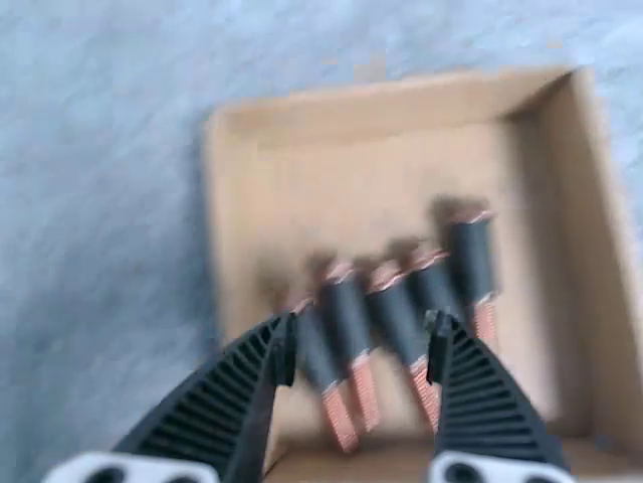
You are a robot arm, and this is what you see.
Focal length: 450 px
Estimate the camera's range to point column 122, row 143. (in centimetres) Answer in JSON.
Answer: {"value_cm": 23.8}
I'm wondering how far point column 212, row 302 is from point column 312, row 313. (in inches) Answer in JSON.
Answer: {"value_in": 2.1}
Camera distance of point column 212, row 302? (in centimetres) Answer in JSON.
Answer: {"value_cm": 21.9}
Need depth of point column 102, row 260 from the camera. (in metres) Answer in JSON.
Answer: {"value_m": 0.228}
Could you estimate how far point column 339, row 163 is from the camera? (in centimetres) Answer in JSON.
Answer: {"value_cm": 22.1}
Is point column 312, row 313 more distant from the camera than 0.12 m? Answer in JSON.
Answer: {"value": true}
